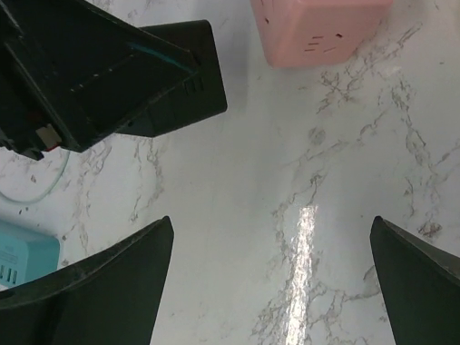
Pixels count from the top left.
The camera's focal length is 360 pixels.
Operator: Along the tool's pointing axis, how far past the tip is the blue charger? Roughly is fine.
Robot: 3 in
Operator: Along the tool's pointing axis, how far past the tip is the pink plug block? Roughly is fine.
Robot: 4 in
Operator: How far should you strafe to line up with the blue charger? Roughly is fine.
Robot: 9 in left
